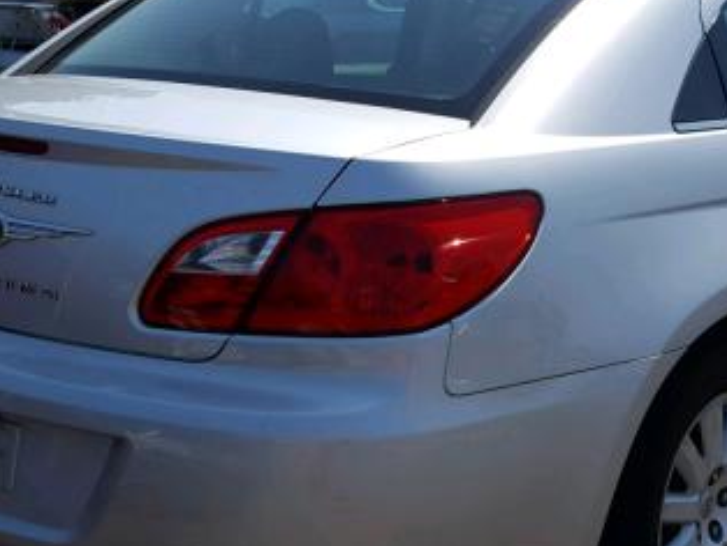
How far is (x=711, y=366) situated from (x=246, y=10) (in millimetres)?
1328

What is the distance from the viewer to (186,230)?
8.53 ft

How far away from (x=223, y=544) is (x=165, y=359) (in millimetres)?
318

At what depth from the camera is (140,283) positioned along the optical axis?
8.59ft

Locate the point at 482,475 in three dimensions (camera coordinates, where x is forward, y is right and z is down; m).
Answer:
(2.57, 0.20, 0.33)

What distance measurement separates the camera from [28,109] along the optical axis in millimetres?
3011

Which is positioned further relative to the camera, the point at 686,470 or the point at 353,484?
the point at 686,470

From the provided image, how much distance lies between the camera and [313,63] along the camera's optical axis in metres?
3.20

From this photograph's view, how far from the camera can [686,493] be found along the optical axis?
9.99ft

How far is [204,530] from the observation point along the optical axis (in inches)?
99.6

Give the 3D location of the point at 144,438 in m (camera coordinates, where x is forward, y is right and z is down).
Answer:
(2.54, -0.35, 0.27)

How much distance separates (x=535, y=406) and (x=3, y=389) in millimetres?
907

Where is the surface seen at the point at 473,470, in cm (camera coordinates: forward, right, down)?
(255, 18, 33)

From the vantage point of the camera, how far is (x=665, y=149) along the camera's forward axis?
115 inches

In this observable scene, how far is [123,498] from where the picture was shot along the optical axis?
8.46ft

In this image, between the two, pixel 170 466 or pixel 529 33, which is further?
pixel 529 33

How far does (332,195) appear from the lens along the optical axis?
2.55 m

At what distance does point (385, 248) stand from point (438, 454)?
344 millimetres

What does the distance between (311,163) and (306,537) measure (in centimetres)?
61

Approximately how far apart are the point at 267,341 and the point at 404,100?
0.62 metres
